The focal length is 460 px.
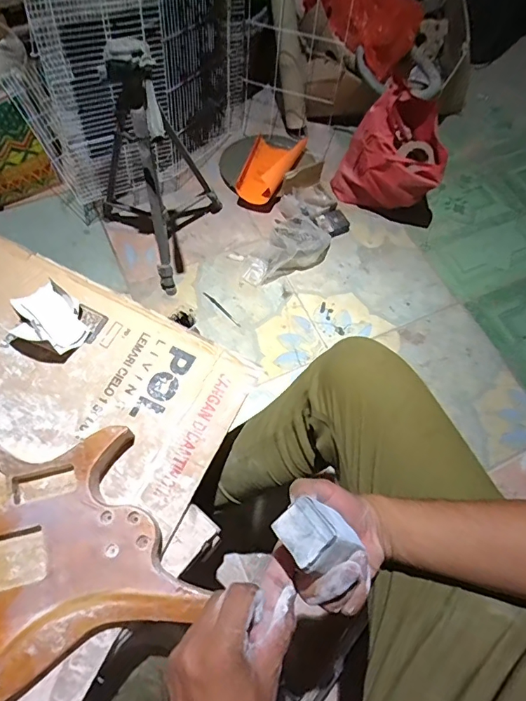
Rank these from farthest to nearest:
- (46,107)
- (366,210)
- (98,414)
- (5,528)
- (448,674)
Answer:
(366,210)
(46,107)
(98,414)
(5,528)
(448,674)

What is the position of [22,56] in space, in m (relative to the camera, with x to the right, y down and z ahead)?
(-0.560, -0.686, 1.075)

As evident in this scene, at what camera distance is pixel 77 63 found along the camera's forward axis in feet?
3.16

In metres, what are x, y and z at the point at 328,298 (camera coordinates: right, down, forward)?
(0.174, -0.137, 1.225)

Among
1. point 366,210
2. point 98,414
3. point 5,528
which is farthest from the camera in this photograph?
point 366,210

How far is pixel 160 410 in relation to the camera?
2.073 ft

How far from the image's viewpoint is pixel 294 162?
1.41 m

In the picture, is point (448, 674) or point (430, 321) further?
point (430, 321)

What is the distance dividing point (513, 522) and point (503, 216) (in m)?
1.19

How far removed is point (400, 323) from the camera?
3.946ft

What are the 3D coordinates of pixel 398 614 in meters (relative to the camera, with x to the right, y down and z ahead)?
(0.131, 0.256, 0.447)

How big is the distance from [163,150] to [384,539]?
1.14 meters

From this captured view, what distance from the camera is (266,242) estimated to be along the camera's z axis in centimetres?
126.7

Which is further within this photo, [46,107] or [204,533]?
[46,107]

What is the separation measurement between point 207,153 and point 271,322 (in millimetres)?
574

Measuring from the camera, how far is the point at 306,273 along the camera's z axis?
4.112 feet

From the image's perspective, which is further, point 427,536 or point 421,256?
point 421,256

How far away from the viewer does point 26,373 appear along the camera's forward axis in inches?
25.21

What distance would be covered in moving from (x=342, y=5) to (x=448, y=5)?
1.348ft

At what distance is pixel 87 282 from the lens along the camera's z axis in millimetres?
702

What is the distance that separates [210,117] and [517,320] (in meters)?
1.02

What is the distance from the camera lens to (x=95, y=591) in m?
0.51

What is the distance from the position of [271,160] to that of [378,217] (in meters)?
0.36
